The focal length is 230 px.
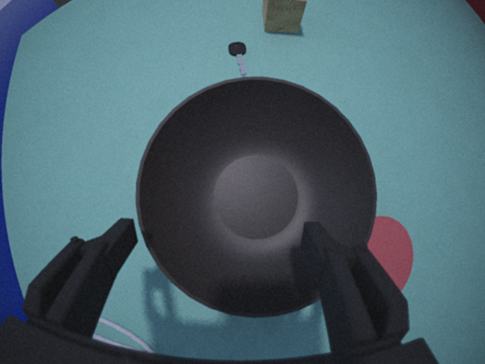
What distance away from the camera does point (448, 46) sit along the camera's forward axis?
24.5 centimetres

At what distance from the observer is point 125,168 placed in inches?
7.78

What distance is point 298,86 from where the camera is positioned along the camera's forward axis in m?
0.16

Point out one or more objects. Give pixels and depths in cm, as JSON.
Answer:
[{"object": "bowl", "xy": [252, 193], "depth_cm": 19.2}, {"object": "key", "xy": [238, 54], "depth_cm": 21.6}, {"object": "block", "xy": [283, 11], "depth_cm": 19.4}]

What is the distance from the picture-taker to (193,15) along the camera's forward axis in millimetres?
231

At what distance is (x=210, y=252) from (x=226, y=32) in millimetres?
231

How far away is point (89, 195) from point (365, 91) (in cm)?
30.7

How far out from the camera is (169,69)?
0.22m

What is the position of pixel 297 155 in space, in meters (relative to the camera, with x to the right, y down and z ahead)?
(0.047, -0.023, 0.194)

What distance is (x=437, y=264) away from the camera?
185mm

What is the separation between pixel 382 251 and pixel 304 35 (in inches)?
9.70

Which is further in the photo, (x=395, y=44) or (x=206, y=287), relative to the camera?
(x=395, y=44)

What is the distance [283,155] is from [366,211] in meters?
0.08

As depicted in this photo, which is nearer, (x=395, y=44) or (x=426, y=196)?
(x=426, y=196)

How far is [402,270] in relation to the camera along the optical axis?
0.593 ft

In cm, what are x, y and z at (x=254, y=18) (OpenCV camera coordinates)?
(1.5, -19.6, 23.1)

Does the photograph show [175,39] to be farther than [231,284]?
Yes

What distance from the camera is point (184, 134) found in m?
0.17
